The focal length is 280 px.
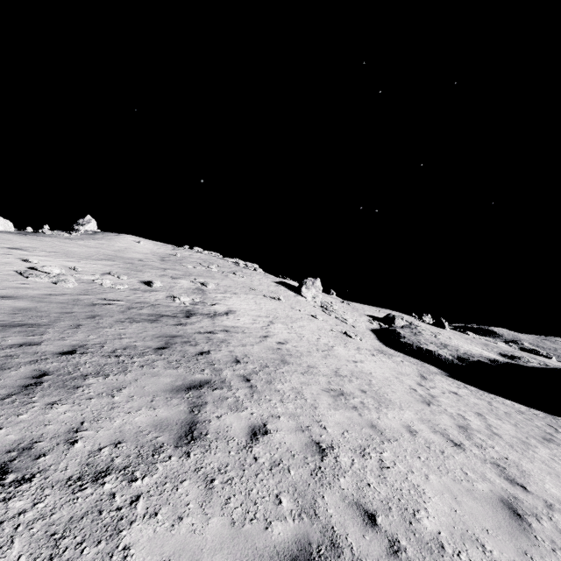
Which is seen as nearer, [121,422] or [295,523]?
[295,523]

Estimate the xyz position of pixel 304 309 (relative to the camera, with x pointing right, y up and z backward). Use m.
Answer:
(2.56, -3.11, -29.73)

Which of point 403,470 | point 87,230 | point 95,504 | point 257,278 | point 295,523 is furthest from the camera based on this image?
point 87,230

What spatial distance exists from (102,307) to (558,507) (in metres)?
15.1

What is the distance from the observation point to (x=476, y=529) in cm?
376

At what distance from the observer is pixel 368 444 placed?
211 inches

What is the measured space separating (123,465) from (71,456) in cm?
61

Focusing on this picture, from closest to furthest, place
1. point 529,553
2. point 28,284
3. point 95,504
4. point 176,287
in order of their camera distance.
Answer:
point 95,504, point 529,553, point 28,284, point 176,287

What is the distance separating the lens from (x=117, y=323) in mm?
10125

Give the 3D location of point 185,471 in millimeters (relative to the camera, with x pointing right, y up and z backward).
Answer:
(-1202, -2409, -3545)

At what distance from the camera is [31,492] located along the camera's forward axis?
281cm

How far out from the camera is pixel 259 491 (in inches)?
137

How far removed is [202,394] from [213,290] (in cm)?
1882

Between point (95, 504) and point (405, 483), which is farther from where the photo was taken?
point (405, 483)

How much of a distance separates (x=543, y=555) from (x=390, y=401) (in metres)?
5.08

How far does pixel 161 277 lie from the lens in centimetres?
2309

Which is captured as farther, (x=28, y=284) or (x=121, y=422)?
(x=28, y=284)

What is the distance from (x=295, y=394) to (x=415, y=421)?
3424mm

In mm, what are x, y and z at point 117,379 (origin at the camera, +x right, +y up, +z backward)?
(-3171, -1913, -5441)

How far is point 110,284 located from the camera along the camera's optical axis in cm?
1656

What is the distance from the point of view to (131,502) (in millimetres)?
2936

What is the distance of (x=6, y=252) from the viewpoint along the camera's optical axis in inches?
670

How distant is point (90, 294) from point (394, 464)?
49.2ft
